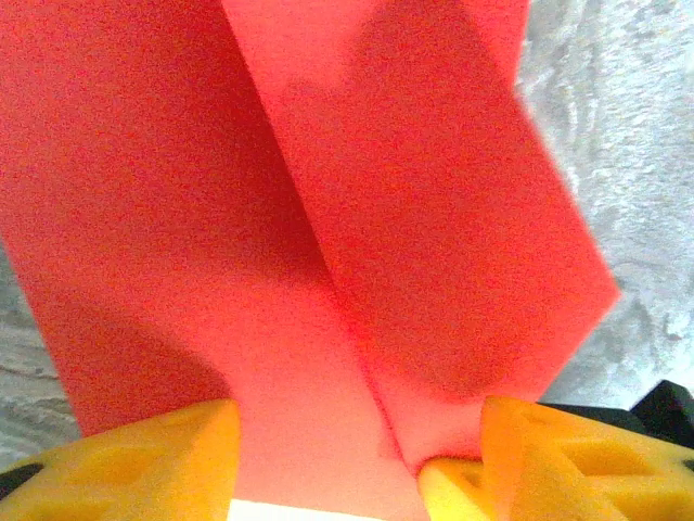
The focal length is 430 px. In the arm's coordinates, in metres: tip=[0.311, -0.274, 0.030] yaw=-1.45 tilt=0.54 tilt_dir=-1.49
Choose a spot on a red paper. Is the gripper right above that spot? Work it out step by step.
Red paper: pixel (325, 217)
Where the gripper would land: (330, 384)
Error right in the picture ≈ 0.001 m
Error up in the picture ≈ 0.043 m
Picture right, in the arm's axes = (cos(yaw), sin(yaw)) = (cos(-1.45), sin(-1.45)) = (0.121, -0.993)
Picture up, in the arm's axes = (-sin(yaw), cos(yaw)) = (0.993, 0.121)
Move = error right * picture right + error up * picture up = 0.001 * (0.121, -0.993) + 0.043 * (0.993, 0.121) = (0.043, 0.004) m
Goal = tip + move = (0.311, -0.274) + (0.043, 0.004) = (0.354, -0.270) m
Distance to move = sqrt(0.043^2 + 0.004^2) = 0.043 m
Lined up (within 0.02 m)? 0.043 >= 0.02, so no
